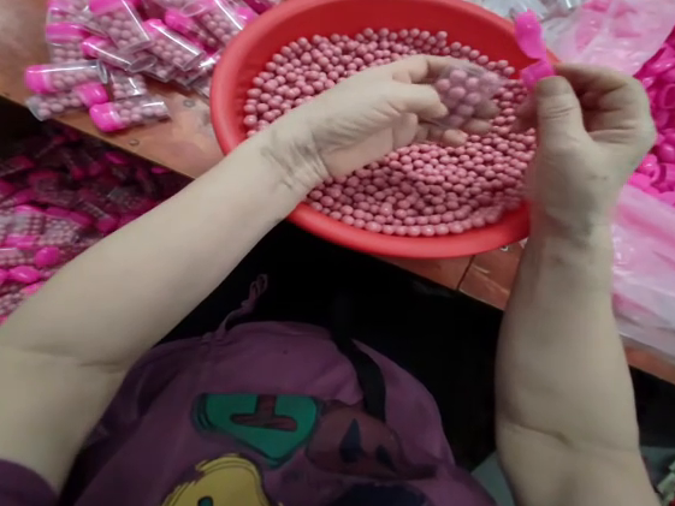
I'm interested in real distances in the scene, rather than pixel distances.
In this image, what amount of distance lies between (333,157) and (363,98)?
0.050 metres

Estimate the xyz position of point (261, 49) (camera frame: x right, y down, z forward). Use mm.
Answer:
(-65, -228, 280)

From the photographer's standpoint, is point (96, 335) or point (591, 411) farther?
point (591, 411)

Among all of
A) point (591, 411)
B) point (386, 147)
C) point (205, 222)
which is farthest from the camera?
point (591, 411)

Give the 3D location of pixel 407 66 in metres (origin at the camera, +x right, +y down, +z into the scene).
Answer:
(0.046, -0.159, 0.219)

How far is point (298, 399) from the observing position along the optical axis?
0.976ft

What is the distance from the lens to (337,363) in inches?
15.45

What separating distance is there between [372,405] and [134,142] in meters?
0.392

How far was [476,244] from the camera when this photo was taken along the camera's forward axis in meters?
0.293

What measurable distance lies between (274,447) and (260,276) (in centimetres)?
28.9

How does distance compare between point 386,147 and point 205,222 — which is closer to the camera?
point 205,222

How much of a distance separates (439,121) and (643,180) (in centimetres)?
35.9

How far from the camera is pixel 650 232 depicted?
42.8cm

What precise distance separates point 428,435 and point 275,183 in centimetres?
34.5

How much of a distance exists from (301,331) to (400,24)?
444 mm

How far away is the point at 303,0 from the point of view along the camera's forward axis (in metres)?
0.266

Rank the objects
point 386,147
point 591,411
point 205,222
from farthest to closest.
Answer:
point 591,411 > point 386,147 > point 205,222

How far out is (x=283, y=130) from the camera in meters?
0.205

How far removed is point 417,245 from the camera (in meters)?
0.285

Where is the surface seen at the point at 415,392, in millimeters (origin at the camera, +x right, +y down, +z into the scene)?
(81, 187, 458)

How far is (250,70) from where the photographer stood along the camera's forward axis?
11.45 inches

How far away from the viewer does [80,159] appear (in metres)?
0.606
